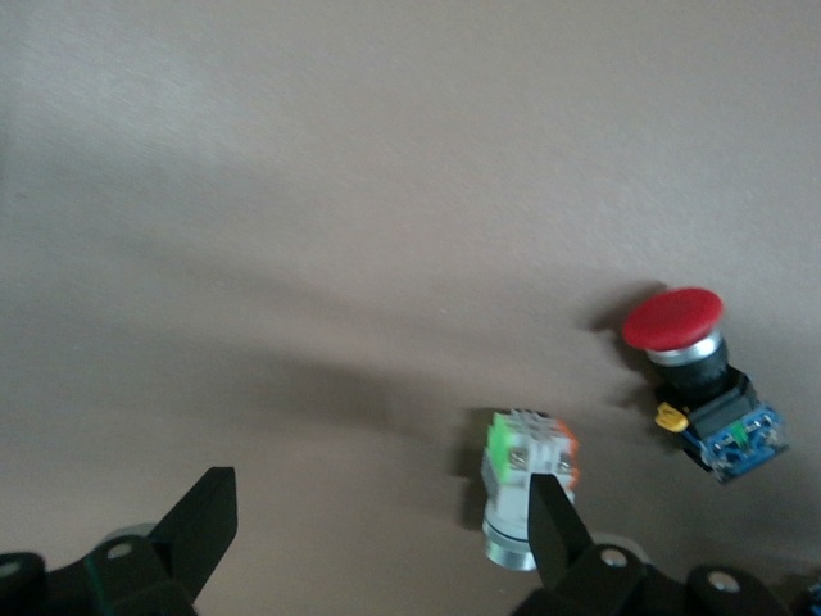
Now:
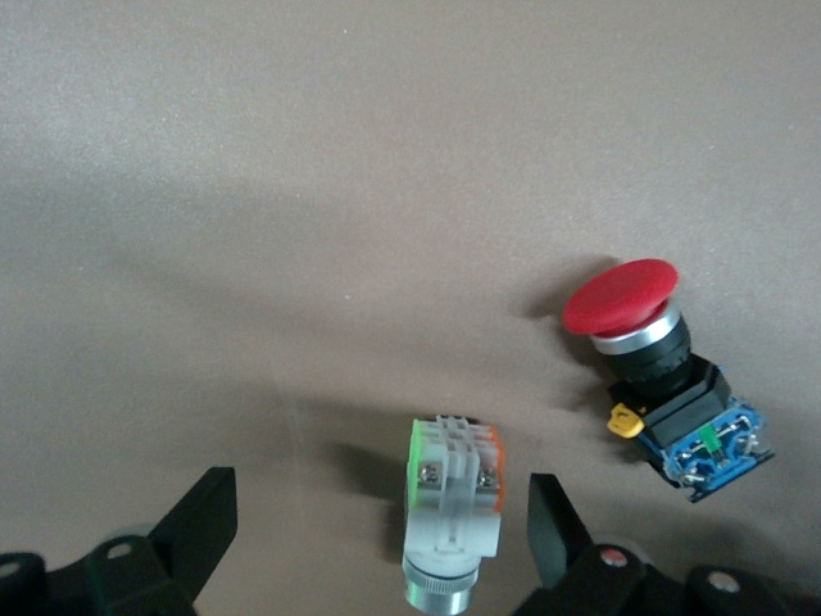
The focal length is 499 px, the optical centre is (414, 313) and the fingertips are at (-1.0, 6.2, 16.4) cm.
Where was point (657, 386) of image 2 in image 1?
[699, 391]
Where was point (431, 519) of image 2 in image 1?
[517, 493]
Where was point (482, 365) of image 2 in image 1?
[549, 368]
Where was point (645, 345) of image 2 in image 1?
[694, 361]
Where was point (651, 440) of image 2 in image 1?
[690, 433]
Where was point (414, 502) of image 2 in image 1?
[504, 480]
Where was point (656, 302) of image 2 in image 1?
[704, 326]
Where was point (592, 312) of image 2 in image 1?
[649, 331]
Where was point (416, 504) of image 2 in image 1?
[506, 481]
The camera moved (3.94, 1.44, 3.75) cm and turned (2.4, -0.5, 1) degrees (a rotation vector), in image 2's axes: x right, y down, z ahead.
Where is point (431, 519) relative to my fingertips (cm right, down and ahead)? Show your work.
In image 1: (517, 493)
Lens distortion: small
With the camera's turn undone = (517, 493) rotated by (-2.4, 0.5, -1) degrees = (527, 515)
Shift in x = 527 - 431 = 96 px
Pixels from centre = 527 - 414 = 113 px
Depth = (focal length * move right - pixels from centre * move ahead) / shift = (499 * 3.94 - 113 * 3.75) / 96 = (1966.06 - 423.75) / 96 = 1542.31 / 96 = 16.1 cm
Right of the camera = (x - centre x) * depth / focal length = (431 - 414) * 16.1 / 499 = 0.5 cm
Down from the camera = (y - centre y) * depth / focal length = (519 - 313) * 16.1 / 499 = 6.6 cm
Offset = (right, down, depth) - fingertips = (0.5, 6.6, 16.1) - (-1.0, 6.2, 16.4) = (1.5, 0.4, -0.3) cm
If I closed now, would that point be between the fingertips? yes
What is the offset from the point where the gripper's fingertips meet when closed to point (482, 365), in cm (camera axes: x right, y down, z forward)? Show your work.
In image 1: (549, 368)
Lens distortion: small
With the camera's turn undone = (549, 368) rotated by (-2.4, 0.5, -1) degrees = (556, 387)
Shift in x = 556 - 482 = 74 px
Pixels from centre = 556 - 414 = 142 px
Depth = (focal length * move right - pixels from centre * move ahead) / shift = (499 * 3.94 - 142 * 3.75) / 74 = (1966.06 - 532.5) / 74 = 1433.56 / 74 = 19.4 cm
Right of the camera = (x - centre x) * depth / focal length = (482 - 414) * 19.4 / 499 = 2.6 cm
Down from the camera = (y - centre y) * depth / focal length = (365 - 313) * 19.4 / 499 = 2.0 cm
Offset = (right, down, depth) - fingertips = (2.6, 2.0, 19.4) - (-1.0, 6.2, 16.4) = (3.6, -4.2, 3.0) cm
If I closed now, would that point be between the fingertips? no
